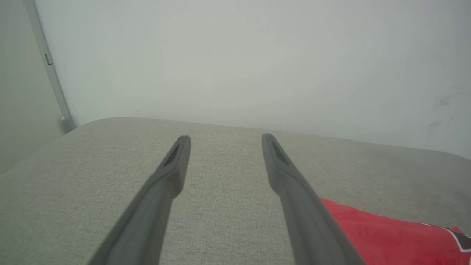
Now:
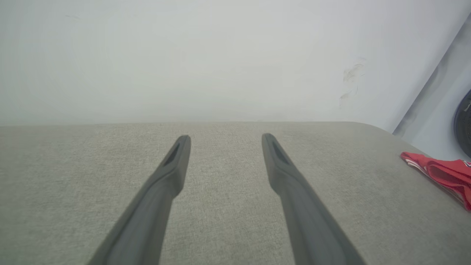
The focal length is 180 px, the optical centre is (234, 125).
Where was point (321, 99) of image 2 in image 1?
[407, 124]
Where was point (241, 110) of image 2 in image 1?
[321, 127]
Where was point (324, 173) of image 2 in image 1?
[402, 184]
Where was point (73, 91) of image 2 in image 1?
[203, 101]
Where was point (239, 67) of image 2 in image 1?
[325, 90]
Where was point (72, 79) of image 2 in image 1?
[205, 94]
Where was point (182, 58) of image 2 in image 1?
[280, 82]
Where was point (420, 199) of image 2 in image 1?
out of view
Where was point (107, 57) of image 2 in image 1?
[229, 81]
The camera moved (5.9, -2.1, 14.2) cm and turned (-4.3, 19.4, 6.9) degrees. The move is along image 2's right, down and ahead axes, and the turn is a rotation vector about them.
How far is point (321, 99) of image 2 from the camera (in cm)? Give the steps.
In image 1: (407, 124)
Lens distortion: too large to triangulate
Depth ≈ 67.7 cm
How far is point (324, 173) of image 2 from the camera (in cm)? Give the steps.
In image 1: (402, 184)
Lens distortion: too large to triangulate
Depth ≈ 27.2 cm
